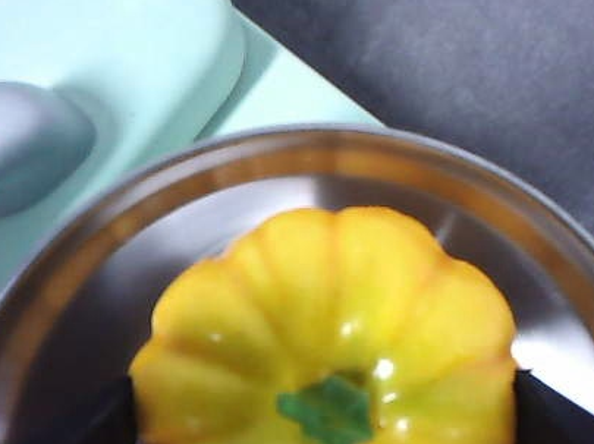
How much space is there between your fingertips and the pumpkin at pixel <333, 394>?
0.8 inches
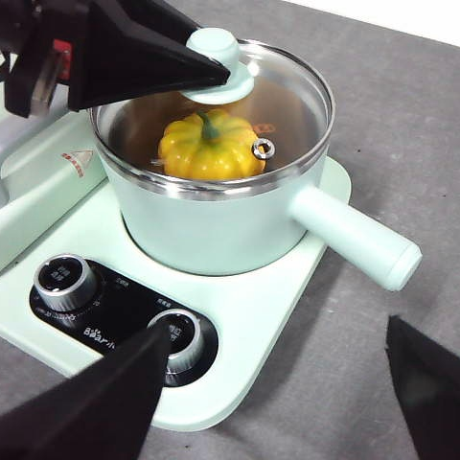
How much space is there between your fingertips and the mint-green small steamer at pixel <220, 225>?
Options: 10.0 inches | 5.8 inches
5.8 inches
